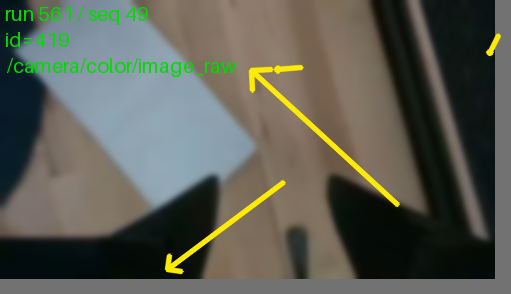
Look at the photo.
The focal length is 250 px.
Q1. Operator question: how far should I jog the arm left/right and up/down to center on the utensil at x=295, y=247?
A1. 1.3 inches right and 4.9 inches down

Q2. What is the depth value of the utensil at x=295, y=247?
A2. 9.5 inches

